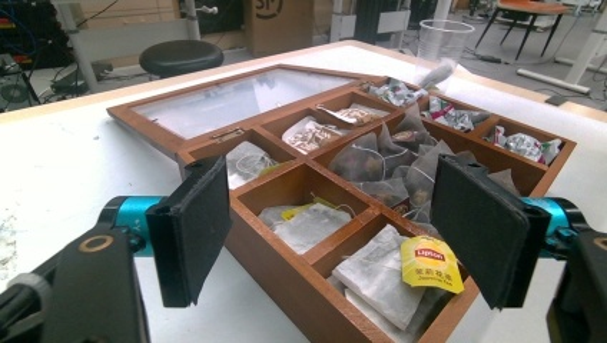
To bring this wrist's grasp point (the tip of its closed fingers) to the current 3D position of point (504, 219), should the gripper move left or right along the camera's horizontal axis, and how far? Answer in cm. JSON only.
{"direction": "right", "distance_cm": 3.7}

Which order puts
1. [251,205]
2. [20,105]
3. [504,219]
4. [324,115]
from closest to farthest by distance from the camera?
[504,219], [251,205], [324,115], [20,105]

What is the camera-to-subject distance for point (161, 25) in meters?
1.670

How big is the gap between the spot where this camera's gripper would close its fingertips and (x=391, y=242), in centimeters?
7.6

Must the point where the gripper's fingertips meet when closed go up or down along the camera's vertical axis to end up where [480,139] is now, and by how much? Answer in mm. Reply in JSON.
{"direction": "up", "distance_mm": 29}

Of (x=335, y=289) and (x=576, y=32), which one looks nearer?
(x=335, y=289)

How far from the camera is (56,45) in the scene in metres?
2.152

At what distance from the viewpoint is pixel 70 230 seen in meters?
0.227

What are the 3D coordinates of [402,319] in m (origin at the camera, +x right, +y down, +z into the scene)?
(0.044, 0.065, 0.136)

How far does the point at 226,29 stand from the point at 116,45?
1113 millimetres

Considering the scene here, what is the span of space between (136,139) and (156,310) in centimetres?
21.0

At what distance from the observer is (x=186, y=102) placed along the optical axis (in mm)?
399

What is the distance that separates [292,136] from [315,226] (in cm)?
10.3

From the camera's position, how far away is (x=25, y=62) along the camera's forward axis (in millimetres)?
2128

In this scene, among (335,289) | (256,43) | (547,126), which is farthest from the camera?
(256,43)

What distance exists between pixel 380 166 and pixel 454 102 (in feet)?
0.457

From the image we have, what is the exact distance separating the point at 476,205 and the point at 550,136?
246 millimetres

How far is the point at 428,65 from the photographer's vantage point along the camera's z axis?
1.423ft

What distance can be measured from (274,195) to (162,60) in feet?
3.650

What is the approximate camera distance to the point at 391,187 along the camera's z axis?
0.201m

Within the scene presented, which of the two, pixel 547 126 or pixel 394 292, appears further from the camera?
pixel 547 126

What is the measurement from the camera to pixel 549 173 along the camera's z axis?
219 millimetres

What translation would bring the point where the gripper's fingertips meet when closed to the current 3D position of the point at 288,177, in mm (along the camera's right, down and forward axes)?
(-20, 2, 99)

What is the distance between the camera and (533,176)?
228mm

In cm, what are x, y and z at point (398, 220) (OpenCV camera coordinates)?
(5.4, 2.8, 17.6)

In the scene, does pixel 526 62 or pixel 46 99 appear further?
pixel 526 62

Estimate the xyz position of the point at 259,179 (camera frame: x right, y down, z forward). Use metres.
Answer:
(-0.028, 0.005, 0.201)
